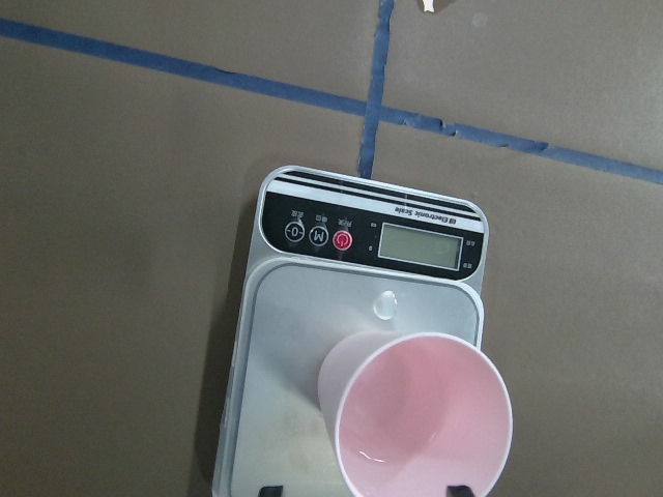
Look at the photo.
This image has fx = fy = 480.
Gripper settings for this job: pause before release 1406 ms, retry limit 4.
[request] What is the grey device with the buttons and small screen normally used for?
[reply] It is used for weighing things.
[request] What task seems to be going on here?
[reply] The robot seems to be putting a pink cup on an electronic scale or picking it up from it.
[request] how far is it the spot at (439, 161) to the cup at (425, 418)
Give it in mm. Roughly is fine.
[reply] About 177 millimetres.
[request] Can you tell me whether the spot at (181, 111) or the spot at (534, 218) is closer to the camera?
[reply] The spot at (181, 111).
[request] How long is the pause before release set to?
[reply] 1406 ms
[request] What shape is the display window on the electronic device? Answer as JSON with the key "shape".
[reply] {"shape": "rectangle"}
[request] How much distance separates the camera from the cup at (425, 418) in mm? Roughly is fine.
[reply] About 293 millimetres.
